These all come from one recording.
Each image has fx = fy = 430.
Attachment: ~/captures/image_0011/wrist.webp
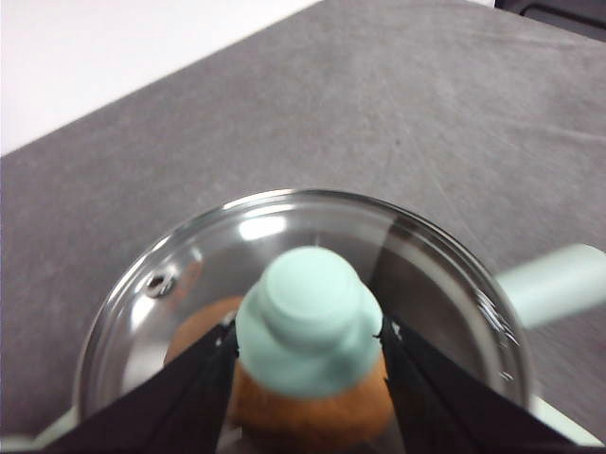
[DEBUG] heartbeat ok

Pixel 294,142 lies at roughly 0.453 m from the camera.
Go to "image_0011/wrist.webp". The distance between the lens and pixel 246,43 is 0.589 m.
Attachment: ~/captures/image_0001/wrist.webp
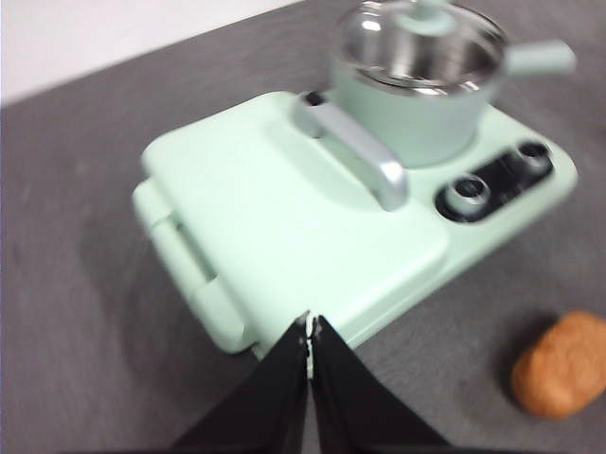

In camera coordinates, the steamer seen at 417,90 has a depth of 0.352 m.
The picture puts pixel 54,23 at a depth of 0.579 m.
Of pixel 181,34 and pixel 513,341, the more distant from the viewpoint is pixel 181,34.
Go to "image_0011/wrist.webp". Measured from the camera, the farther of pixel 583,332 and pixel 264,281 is pixel 583,332.
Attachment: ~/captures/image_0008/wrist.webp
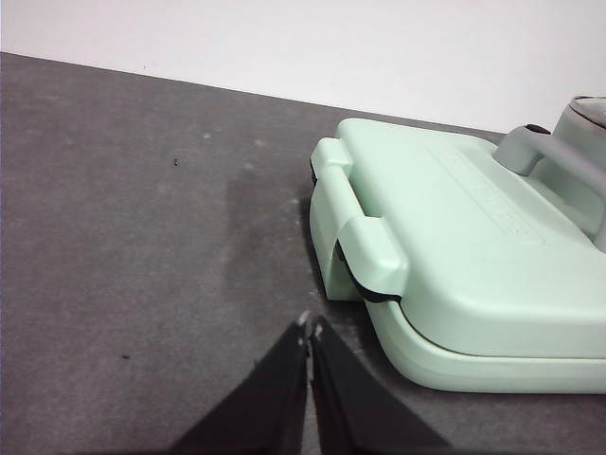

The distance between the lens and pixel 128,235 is 0.328 m.
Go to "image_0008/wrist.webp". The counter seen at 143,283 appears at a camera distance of 0.289 m.
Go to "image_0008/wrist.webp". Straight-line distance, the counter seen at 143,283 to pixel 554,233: 0.271 m.
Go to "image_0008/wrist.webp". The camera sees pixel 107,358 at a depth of 0.237 m.
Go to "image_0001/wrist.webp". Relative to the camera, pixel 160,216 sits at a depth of 0.363 m.
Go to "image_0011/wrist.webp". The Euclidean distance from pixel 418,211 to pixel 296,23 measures 0.386 m.
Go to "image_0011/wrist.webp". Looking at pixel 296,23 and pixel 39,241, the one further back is pixel 296,23.
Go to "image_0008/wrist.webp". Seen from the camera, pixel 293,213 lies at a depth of 0.408 m.
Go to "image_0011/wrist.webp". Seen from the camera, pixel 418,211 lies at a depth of 0.392 m.
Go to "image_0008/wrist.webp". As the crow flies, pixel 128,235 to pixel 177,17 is 0.425 m.
